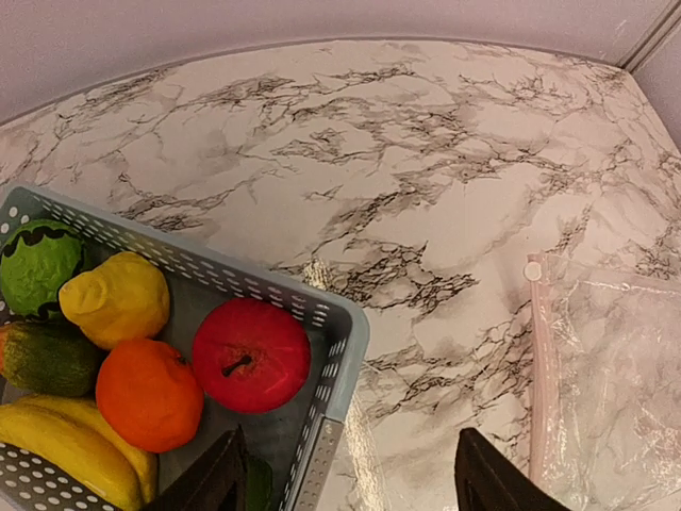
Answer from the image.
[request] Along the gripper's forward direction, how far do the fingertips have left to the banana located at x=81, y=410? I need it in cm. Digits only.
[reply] 6.7
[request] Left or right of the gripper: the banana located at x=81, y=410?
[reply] left
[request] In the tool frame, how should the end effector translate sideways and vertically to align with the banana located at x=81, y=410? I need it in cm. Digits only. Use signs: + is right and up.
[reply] [-18.8, -8.7]
